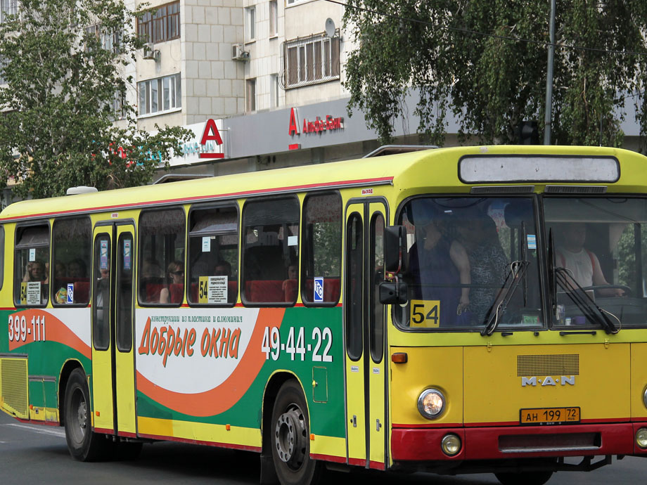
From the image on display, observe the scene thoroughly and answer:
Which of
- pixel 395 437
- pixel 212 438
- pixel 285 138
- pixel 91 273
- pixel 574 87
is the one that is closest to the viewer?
pixel 395 437

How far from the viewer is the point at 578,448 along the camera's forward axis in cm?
1038

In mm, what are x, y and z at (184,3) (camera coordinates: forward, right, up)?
(51162, -5026, 8643)

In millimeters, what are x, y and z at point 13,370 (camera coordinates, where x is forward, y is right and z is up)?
(17095, -3749, -1542)

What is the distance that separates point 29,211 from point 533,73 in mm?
16514

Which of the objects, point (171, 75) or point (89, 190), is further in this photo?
point (171, 75)

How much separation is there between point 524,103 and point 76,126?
12.1m

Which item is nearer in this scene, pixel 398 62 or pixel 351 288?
pixel 351 288

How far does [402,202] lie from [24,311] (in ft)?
25.5

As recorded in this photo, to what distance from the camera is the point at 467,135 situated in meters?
33.3

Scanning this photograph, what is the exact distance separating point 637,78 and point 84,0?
1849 cm

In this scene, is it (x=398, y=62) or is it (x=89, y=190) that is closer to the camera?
(x=89, y=190)

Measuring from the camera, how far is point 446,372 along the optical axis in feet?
33.4

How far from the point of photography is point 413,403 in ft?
33.2

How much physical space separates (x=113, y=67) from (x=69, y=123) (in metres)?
2.38

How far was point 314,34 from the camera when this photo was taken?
46549 mm

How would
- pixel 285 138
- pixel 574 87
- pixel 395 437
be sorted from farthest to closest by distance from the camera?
pixel 285 138, pixel 574 87, pixel 395 437

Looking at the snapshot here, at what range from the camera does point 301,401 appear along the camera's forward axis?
11564 millimetres

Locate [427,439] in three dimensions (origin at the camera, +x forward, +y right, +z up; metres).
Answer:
(10.07, 0.74, -1.41)

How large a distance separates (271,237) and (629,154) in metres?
3.14

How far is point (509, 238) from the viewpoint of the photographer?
10.5 meters

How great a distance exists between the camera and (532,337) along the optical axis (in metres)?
10.3

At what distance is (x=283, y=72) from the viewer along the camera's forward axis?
1920 inches
